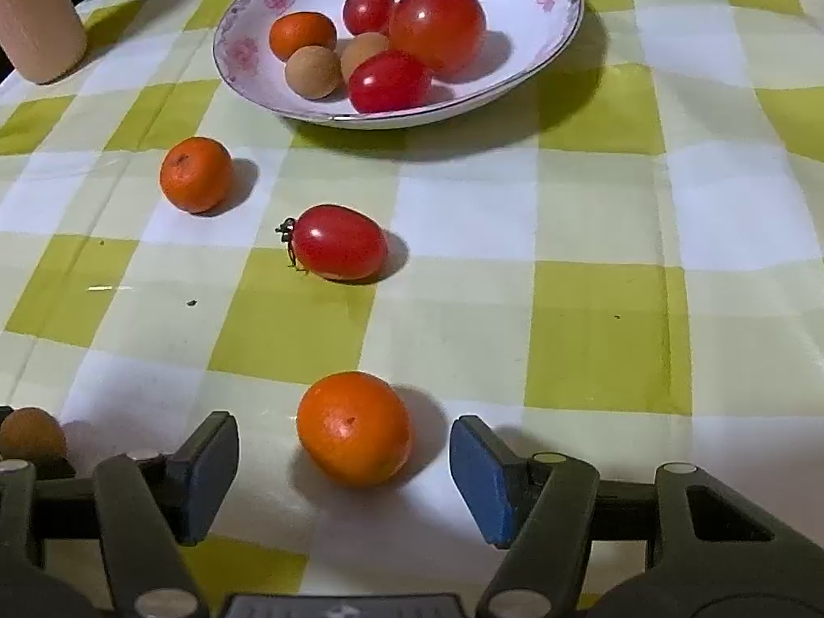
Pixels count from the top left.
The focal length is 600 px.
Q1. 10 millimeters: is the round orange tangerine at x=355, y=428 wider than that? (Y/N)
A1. Y.

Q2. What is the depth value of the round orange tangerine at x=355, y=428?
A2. Around 0.151 meters.

